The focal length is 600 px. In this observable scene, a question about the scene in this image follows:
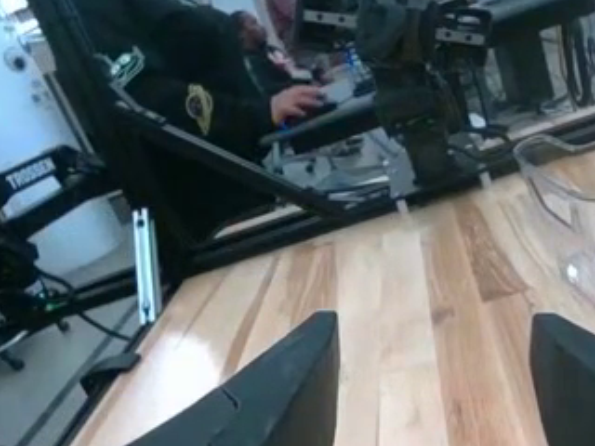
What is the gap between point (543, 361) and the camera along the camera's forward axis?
3.67 inches

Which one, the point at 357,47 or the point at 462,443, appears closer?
the point at 462,443

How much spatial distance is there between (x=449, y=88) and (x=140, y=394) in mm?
487

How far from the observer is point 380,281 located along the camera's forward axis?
0.589 metres

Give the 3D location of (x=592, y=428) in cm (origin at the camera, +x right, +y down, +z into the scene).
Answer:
(4.0, 2.8, 7.6)

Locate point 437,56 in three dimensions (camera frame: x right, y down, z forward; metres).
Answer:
(0.137, -0.162, 0.575)

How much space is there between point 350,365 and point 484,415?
0.447 ft

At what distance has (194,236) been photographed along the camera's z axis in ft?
2.830

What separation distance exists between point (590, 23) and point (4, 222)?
1281 millimetres

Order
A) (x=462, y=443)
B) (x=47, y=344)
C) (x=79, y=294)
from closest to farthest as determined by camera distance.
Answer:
(x=462, y=443), (x=79, y=294), (x=47, y=344)

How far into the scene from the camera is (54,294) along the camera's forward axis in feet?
2.946

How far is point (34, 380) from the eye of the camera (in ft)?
10.008

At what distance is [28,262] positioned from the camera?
0.882 metres

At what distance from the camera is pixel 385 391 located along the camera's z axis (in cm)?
41.9

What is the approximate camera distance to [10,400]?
292.6 centimetres

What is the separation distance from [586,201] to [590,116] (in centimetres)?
25.6

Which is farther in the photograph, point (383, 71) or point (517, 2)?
point (517, 2)

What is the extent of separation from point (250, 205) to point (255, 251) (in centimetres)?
14.2

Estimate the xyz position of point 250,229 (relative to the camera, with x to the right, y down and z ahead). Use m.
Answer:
(-0.063, 0.009, 0.861)

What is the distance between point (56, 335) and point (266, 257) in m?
3.093

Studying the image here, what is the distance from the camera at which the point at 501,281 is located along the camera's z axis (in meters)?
0.494

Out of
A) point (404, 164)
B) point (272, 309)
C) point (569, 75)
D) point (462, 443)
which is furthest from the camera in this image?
point (569, 75)

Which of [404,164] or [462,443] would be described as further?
[404,164]
